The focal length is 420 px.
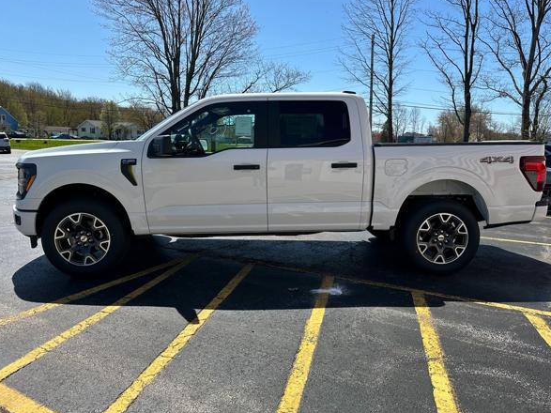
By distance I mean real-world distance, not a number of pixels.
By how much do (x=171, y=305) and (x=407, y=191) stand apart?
2.89 meters

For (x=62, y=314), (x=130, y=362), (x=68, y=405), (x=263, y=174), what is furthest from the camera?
(x=263, y=174)

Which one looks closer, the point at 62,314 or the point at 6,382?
the point at 6,382

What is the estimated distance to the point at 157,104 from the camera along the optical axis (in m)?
22.7

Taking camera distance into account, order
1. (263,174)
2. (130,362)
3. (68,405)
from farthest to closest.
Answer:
1. (263,174)
2. (130,362)
3. (68,405)

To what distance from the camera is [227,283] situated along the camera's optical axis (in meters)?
4.65

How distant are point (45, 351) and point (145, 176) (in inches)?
81.3

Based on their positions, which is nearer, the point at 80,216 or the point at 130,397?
the point at 130,397

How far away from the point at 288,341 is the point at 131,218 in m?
2.42

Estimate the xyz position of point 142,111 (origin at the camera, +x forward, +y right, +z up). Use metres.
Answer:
(29.86, -9.54, 6.83)

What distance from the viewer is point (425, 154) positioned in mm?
4750

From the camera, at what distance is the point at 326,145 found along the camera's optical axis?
15.5ft

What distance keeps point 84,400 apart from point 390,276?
3.47m

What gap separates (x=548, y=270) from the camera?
5258mm

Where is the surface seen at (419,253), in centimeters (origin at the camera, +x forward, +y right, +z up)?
(491, 170, -56)

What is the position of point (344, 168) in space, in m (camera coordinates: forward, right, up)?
(4.69, 0.79, 0.43)

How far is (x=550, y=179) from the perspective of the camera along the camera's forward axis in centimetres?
968

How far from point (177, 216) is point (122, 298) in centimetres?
106

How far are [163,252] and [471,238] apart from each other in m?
4.05

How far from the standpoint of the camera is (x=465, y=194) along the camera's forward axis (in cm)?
500

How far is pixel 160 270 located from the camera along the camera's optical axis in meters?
5.13

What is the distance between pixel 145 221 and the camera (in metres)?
4.76
